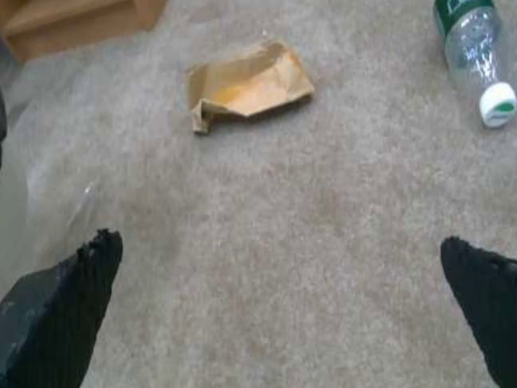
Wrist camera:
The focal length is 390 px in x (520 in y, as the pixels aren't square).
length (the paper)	16.0cm
